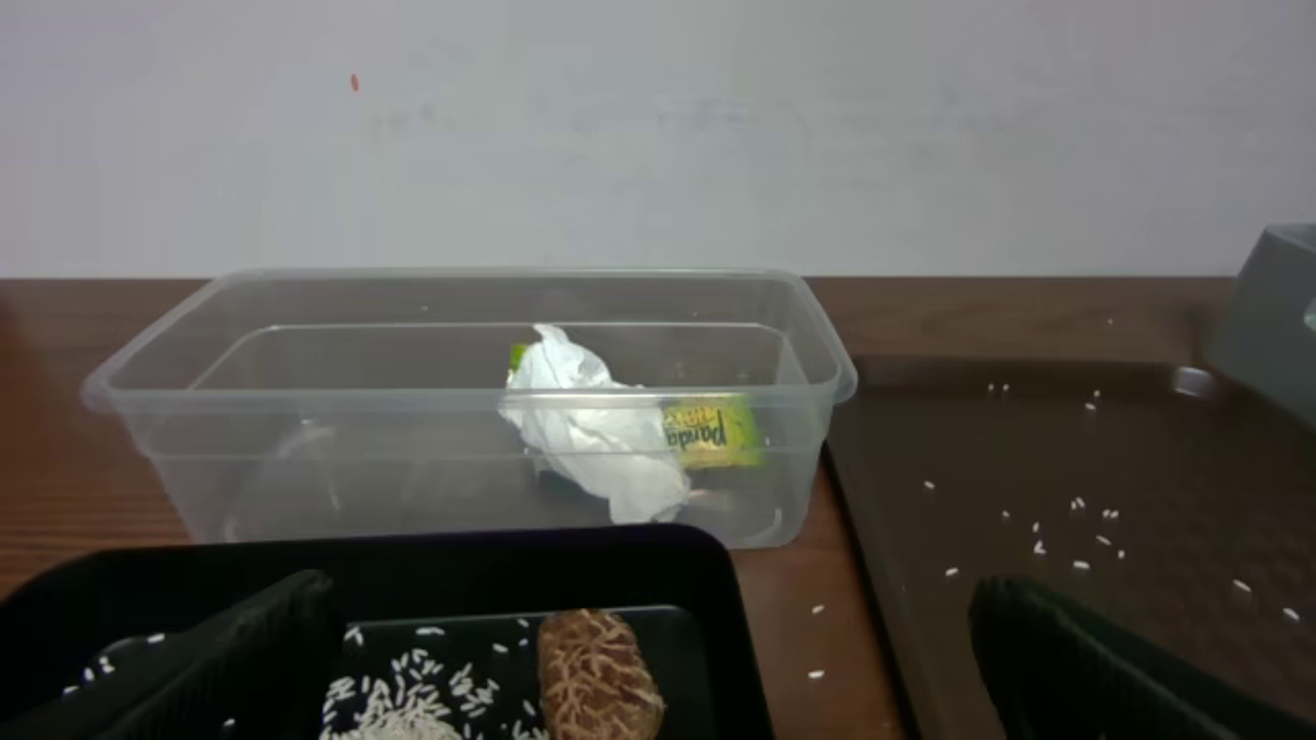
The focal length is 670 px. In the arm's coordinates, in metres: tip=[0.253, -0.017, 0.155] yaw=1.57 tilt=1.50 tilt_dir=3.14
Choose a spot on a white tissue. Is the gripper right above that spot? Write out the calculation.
White tissue: at (632, 475)
Going straight down, the gripper lands: below the image
Gap right in the image ≈ -0.010 m
Gap up in the image ≈ 0.163 m
Image right, in the arm's axes = (cos(yaw), sin(yaw)) = (cos(1.57), sin(1.57)) = (0.001, 1.000)
Image up, in the arm's axes = (-sin(yaw), cos(yaw)) = (-1.000, 0.001)
Move = gap right × image right + gap up × image up = -0.010 × (0.001, 1.000) + 0.163 × (-1.000, 0.001) = (-0.163, -0.010) m
Goal = tip + move = (0.253, -0.017) + (-0.163, -0.010) = (0.090, -0.027) m
Length of the move = √((-0.163)² + (-0.010)²) = 0.163 m
Lined up (within 0.02 m)? 0.163 ≥ 0.02, so no
